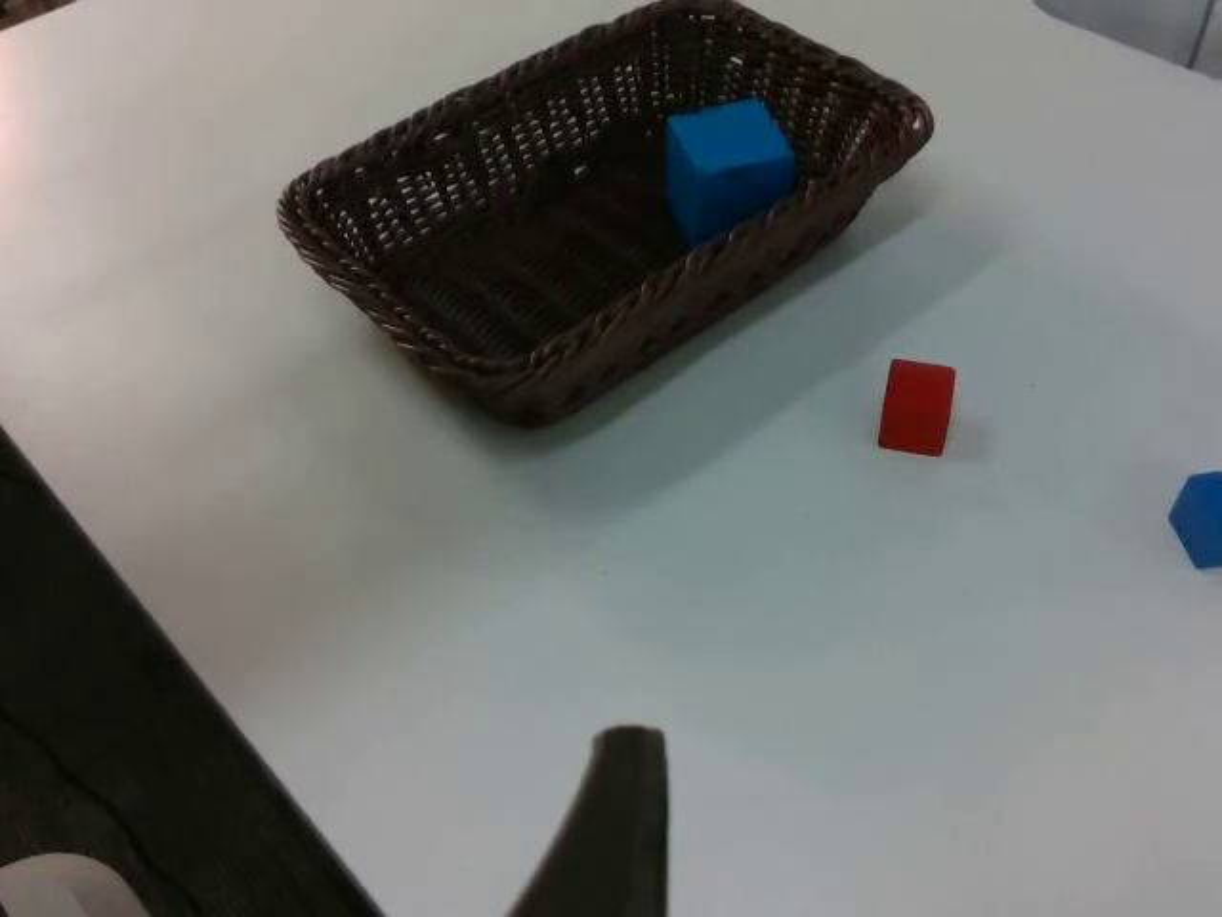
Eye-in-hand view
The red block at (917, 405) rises 31 mm from the tabletop.
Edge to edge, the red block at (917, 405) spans 28 mm.
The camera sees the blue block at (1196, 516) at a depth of 468 mm.
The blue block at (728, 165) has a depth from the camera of 559 mm.
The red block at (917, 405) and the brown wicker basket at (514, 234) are 244 mm apart.
